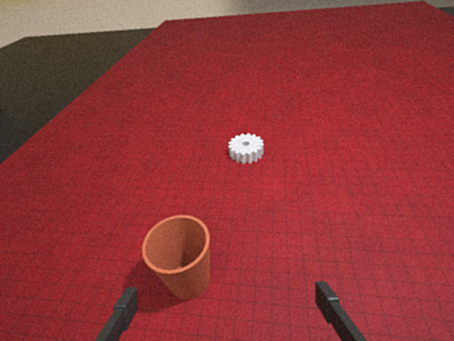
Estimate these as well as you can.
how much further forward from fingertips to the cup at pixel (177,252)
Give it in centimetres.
15.6
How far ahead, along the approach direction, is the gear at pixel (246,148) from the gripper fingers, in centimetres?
30.8
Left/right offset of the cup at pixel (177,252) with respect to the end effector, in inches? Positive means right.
-2.1
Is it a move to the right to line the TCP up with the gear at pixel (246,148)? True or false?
True
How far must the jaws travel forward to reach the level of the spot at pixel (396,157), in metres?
0.281
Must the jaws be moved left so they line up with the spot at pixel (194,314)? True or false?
True
